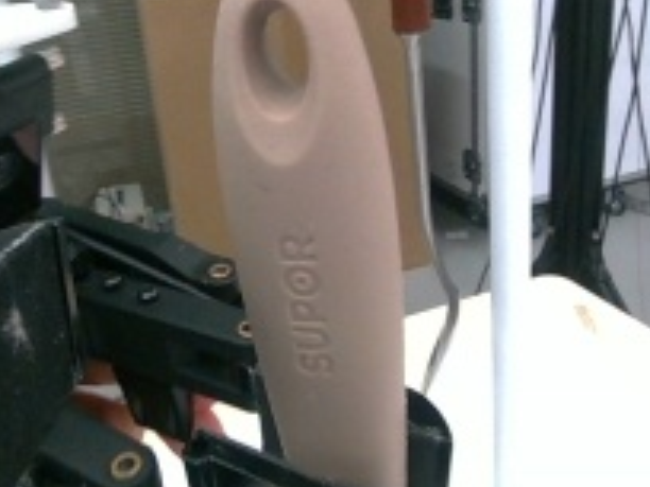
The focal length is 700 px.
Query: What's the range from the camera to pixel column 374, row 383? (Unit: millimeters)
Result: 98 mm
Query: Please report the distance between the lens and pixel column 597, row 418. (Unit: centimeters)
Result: 51.7 cm
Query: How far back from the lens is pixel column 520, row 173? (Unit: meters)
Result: 0.308 m
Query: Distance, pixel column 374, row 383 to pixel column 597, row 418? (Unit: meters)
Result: 0.476 m
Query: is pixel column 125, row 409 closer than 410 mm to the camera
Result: yes
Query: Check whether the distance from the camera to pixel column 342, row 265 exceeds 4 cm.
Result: yes
